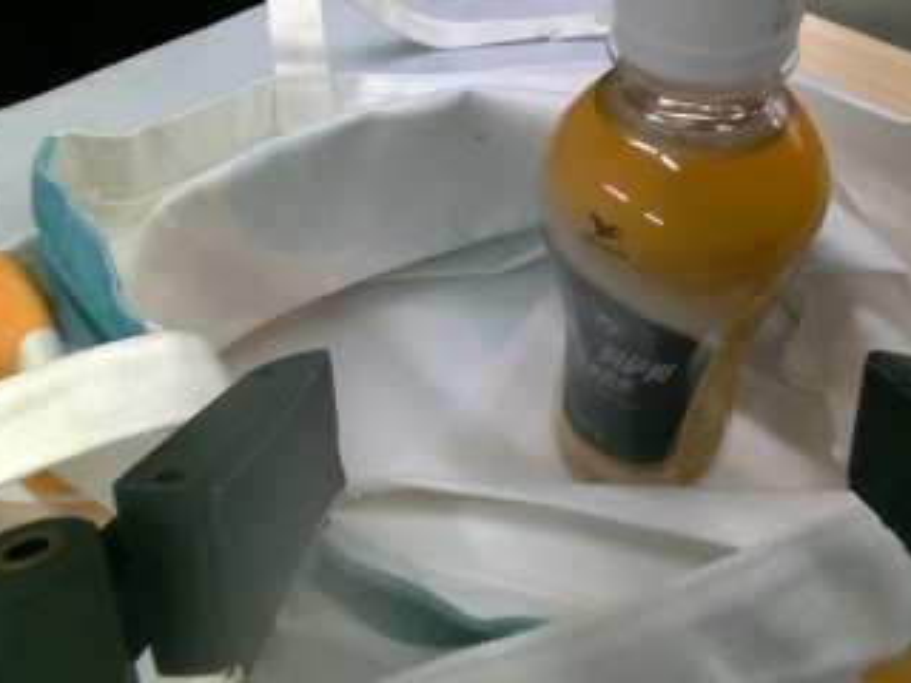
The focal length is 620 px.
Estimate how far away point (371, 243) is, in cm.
23.7
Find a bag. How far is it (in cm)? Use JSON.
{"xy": [306, 217], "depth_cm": 22.3}
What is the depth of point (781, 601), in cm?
10.4
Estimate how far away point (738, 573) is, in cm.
10.4
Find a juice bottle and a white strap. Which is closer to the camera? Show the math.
Juice bottle: at (687, 180), depth: about 10.8 cm
White strap: at (308, 46), depth: about 27.1 cm
Compare the depths: 10.8 < 27.1
Closer: juice bottle
